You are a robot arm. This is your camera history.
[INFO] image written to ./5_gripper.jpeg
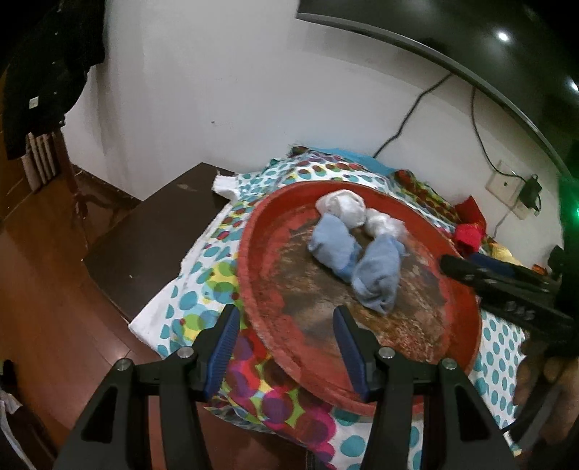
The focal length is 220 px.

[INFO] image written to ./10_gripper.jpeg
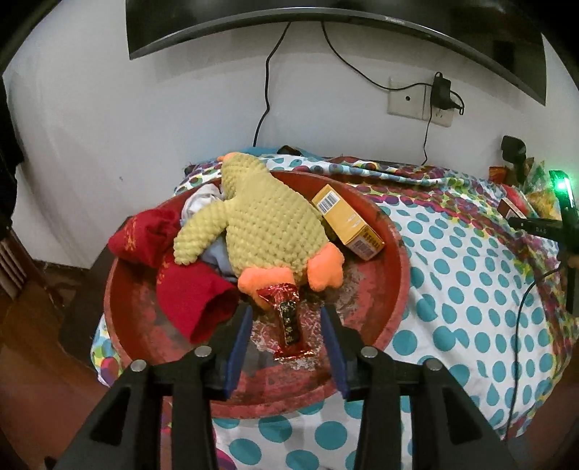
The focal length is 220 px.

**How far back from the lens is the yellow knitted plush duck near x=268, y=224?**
Around 18.5 centimetres

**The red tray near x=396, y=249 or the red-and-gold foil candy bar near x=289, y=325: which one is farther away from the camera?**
The red tray

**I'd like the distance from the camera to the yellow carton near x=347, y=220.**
Around 22.0 centimetres

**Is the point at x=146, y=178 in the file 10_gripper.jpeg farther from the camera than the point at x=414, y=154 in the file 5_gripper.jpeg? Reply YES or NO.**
YES

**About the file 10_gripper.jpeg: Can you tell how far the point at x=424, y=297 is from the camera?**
Around 18.9 centimetres

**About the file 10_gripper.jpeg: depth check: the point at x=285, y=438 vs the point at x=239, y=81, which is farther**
The point at x=239, y=81

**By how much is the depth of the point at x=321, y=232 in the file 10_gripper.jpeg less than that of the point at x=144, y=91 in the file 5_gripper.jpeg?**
35.5 centimetres

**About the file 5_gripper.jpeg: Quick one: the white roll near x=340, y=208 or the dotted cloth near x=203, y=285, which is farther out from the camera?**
The white roll

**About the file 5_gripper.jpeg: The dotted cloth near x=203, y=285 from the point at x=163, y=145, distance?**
Around 74.9 centimetres

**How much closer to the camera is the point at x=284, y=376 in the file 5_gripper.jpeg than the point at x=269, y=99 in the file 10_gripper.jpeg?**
22.1 centimetres

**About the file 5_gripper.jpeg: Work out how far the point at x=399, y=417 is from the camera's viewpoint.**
Around 4.2 centimetres

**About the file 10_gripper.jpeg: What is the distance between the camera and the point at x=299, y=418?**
Around 13.1 centimetres

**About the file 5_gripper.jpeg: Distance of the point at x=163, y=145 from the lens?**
Around 69.8 centimetres

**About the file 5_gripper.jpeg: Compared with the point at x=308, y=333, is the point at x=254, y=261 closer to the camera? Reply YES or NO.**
NO

